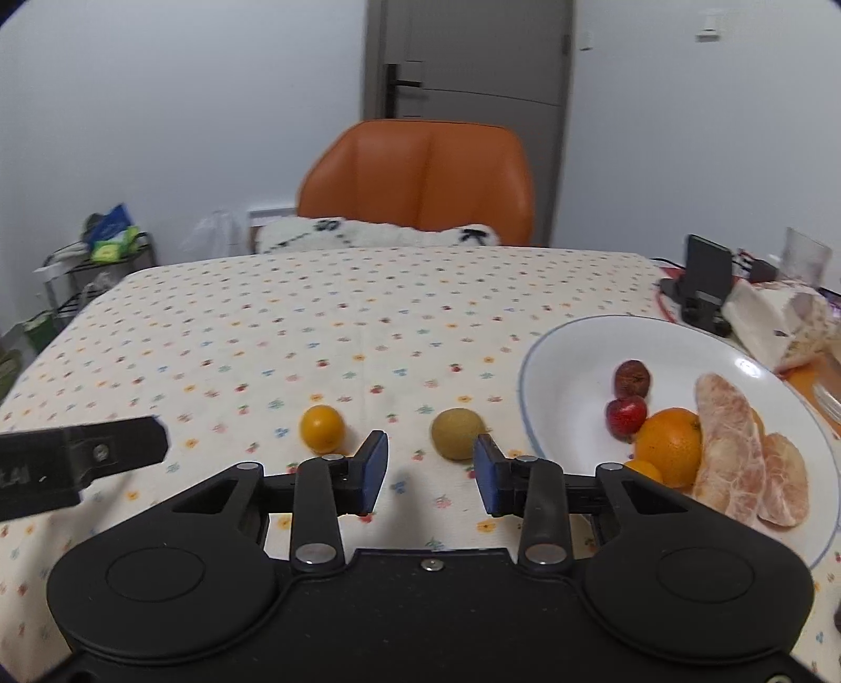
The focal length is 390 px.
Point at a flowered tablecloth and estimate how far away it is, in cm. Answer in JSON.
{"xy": [316, 326], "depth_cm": 29.6}
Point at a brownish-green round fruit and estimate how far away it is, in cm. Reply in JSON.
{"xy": [458, 434], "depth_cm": 18.3}
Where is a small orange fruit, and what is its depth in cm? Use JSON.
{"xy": [322, 428], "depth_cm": 18.2}
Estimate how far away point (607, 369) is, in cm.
23.6
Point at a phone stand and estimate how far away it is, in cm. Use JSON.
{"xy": [707, 284], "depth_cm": 34.0}
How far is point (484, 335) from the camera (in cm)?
29.0
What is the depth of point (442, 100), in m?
1.369
